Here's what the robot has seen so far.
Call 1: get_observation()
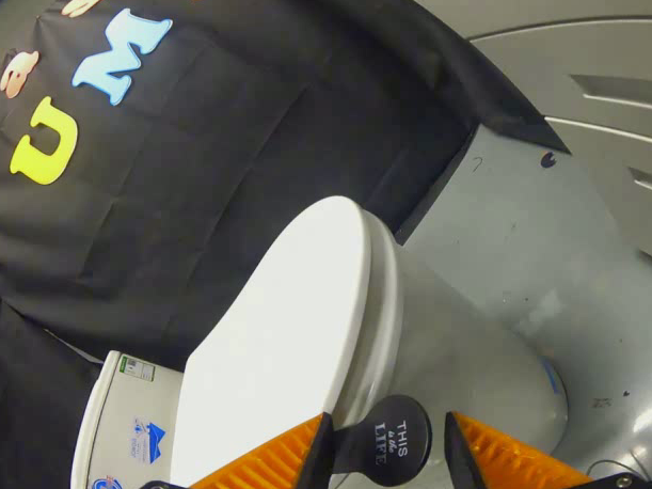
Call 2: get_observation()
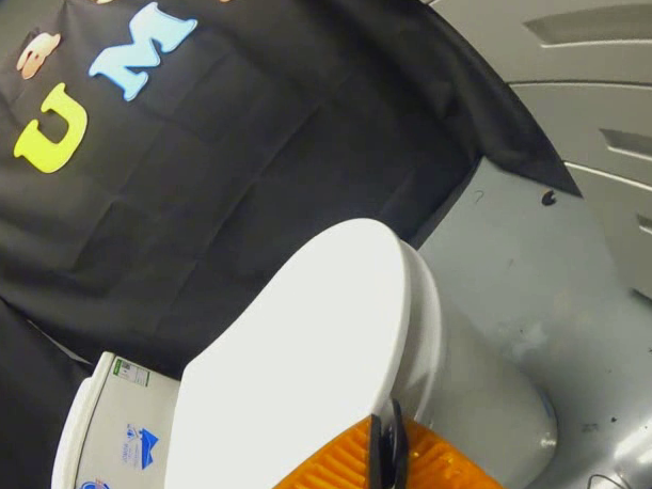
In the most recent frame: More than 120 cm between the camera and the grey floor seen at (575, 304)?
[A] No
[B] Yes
[A]
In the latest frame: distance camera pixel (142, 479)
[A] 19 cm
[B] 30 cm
[B]
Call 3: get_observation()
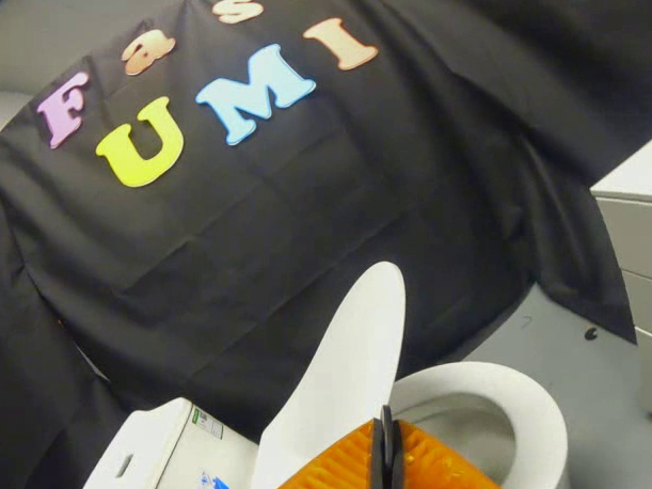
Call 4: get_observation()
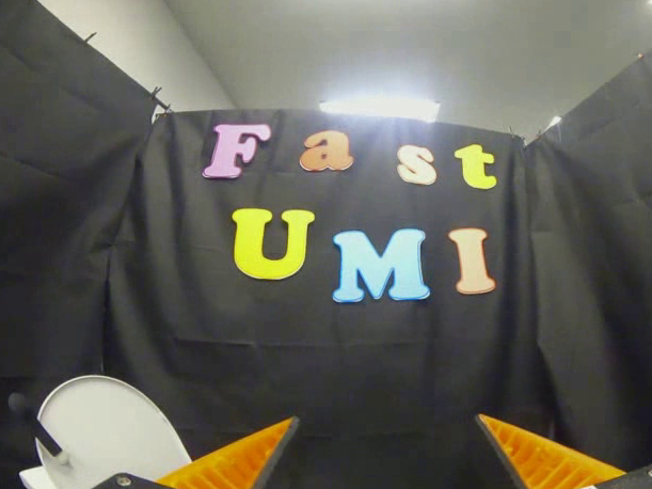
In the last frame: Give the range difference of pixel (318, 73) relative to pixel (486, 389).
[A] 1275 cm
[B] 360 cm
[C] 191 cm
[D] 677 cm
[C]
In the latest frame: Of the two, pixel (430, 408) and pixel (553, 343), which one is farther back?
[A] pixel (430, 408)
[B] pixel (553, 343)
[A]
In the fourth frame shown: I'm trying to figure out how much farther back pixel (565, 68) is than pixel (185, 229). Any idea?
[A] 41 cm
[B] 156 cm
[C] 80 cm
[C]
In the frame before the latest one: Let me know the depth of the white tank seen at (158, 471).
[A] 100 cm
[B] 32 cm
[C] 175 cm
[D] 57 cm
[B]
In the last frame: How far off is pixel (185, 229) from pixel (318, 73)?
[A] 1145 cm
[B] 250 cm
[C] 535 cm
[B]
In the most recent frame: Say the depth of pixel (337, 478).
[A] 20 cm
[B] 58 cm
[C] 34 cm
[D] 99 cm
[D]
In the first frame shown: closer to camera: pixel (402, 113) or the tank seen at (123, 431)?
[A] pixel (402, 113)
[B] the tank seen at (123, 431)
[B]
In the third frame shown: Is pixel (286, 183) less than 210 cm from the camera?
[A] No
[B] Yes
[B]
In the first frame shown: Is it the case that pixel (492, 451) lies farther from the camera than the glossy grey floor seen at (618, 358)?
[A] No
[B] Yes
[A]
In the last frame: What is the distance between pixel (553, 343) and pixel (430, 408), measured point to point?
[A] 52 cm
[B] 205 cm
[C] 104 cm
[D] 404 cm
[A]
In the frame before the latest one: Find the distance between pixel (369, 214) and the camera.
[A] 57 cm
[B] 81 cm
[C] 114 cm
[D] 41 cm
[C]
